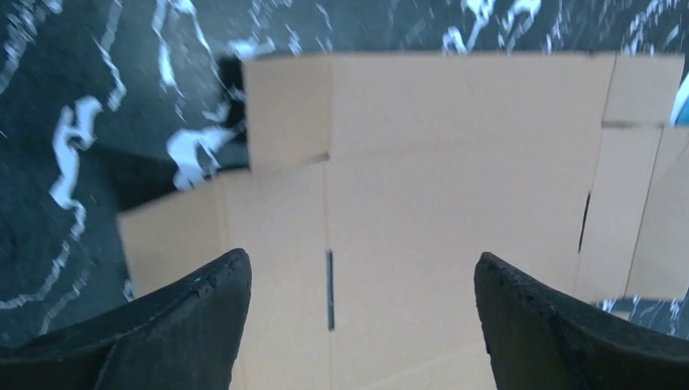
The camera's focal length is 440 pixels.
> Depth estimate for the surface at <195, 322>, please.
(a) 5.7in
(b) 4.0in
b
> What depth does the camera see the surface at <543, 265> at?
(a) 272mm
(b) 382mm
b
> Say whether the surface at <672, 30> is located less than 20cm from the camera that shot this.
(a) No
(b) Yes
a
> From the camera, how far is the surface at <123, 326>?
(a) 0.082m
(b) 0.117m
a
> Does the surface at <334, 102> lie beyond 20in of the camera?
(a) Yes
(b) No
b
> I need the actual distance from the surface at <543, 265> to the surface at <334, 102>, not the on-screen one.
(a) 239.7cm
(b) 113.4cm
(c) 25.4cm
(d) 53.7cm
c
